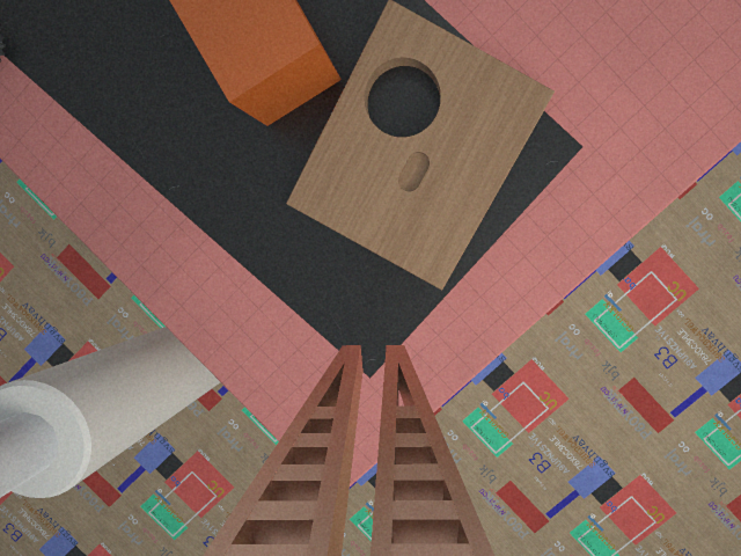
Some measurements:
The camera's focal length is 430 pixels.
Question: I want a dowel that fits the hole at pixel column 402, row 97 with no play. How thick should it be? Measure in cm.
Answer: 4.9

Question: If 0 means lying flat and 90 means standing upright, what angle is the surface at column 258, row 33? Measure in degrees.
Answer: 0

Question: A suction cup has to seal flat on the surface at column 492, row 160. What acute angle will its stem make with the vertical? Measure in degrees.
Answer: 0

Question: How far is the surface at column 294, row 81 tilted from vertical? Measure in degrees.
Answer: 0

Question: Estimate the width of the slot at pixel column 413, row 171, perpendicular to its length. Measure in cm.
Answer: 1.5

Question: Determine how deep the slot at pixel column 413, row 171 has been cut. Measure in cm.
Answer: 0.5

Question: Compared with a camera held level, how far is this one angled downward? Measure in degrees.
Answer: 79

